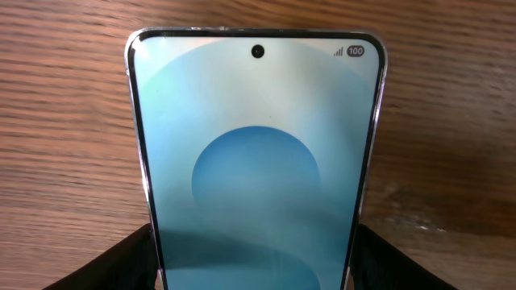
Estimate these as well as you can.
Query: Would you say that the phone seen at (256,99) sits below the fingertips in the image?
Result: No
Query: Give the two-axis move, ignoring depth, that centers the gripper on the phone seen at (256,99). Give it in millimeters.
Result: Right 0 mm, then up 52 mm
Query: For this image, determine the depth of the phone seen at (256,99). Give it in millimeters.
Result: 71 mm
